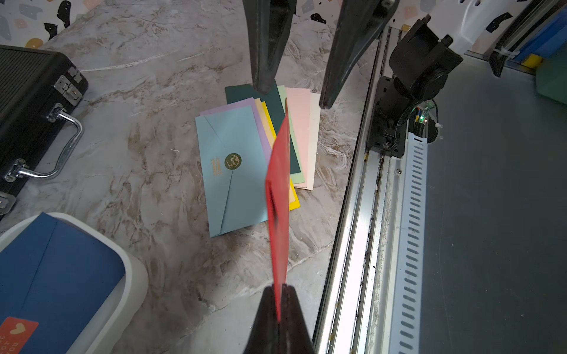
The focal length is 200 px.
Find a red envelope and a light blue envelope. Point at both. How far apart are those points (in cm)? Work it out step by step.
Red envelope: pixel (276, 196), depth ~ 9.7 cm
Light blue envelope: pixel (233, 160), depth ~ 35.4 cm
Offset across the image ~ 9.3 cm
Depth offset = 35.4 - 9.7 = 25.7 cm
Total distance = sqrt(offset across the image**2 + depth offset**2) = sqrt(9.3**2 + 25.7**2) = 27.3 cm
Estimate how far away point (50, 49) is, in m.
0.431
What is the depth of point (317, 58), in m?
0.497
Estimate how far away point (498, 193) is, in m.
0.377
